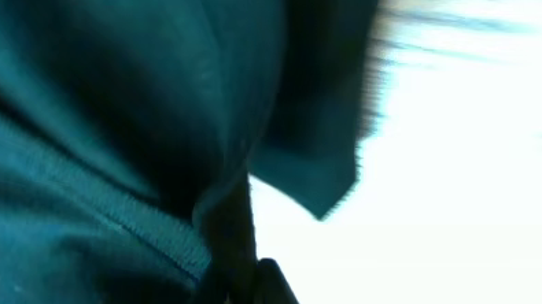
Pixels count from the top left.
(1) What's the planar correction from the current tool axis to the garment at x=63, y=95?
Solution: Left by 7.0 cm, up by 0.7 cm
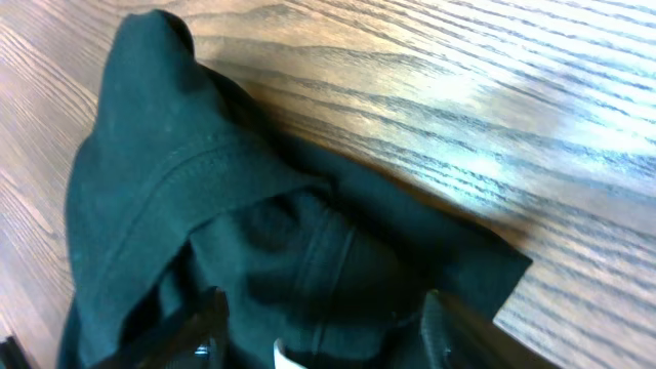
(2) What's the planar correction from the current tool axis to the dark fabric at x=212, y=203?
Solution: Left by 3.6 cm, up by 2.1 cm
